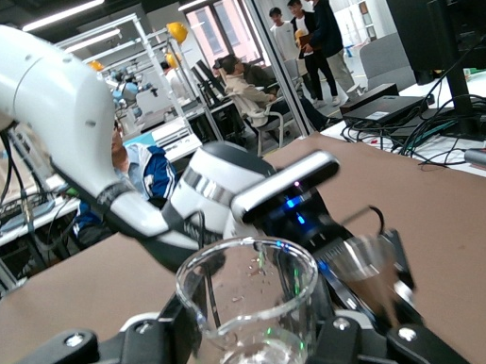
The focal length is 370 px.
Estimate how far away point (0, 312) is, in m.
1.05
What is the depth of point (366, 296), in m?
0.24
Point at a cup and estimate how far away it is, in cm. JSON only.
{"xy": [243, 289], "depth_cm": 15.7}
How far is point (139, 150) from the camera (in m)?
2.01
